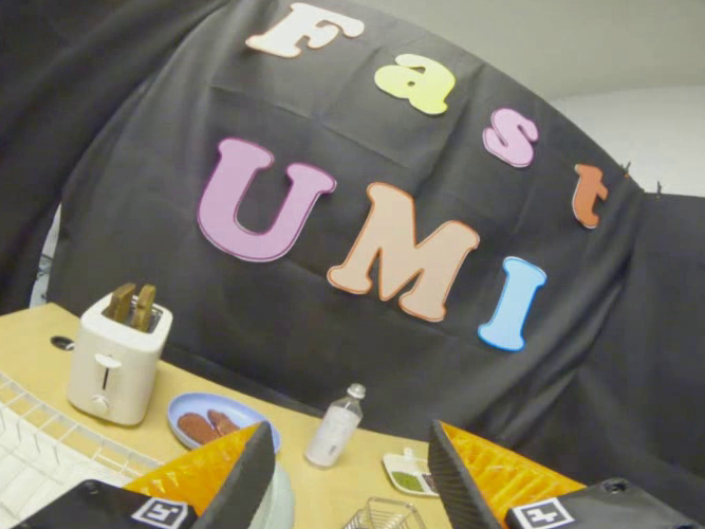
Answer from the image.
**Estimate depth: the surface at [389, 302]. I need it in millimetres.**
891

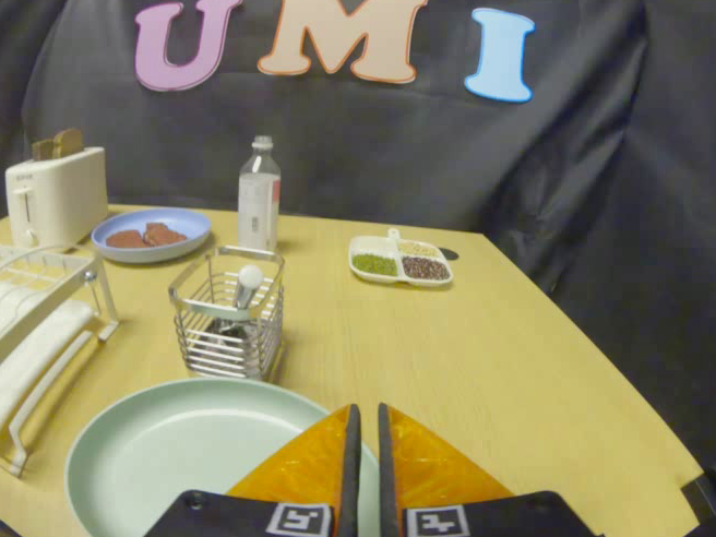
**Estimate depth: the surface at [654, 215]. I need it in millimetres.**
672

